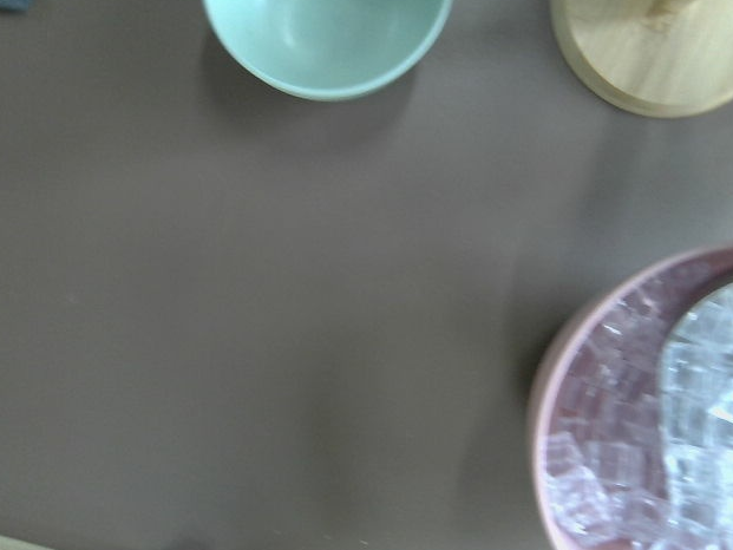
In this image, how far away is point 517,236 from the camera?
13.67 inches

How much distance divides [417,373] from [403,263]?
0.07 metres

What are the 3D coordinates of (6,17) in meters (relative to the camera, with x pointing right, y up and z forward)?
(-0.235, 0.168, 0.355)

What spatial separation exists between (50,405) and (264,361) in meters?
0.14

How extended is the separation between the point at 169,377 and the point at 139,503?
0.08 meters

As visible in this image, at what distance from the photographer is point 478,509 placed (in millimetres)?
349

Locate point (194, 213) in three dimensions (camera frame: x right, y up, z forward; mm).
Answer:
(-110, 40, 349)

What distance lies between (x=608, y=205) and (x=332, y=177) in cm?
17.9

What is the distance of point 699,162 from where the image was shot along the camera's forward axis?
0.35 meters

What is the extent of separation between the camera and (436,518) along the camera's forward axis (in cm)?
34.9

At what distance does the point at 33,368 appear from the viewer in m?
0.35

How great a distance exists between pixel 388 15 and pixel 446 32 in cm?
3.9

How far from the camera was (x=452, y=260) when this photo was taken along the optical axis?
1.138ft

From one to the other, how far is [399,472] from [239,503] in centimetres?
10.4

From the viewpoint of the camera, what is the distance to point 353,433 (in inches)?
13.71

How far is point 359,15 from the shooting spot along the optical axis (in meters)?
0.36

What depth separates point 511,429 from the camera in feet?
1.14

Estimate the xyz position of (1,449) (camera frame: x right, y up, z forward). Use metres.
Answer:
(-0.234, -0.112, 0.350)
